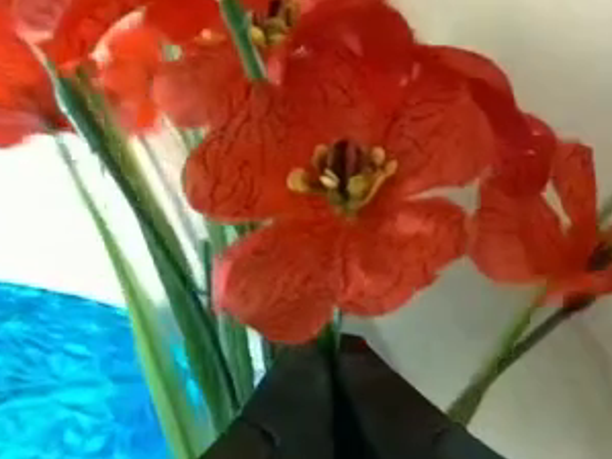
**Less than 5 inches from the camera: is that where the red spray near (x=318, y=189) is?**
yes

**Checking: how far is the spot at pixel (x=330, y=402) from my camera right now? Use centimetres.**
8.1 centimetres

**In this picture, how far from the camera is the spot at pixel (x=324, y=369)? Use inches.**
3.6 inches

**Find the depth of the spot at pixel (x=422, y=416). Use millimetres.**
77 millimetres

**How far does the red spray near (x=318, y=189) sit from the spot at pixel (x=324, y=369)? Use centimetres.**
2.5 centimetres

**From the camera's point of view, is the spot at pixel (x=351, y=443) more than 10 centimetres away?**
no

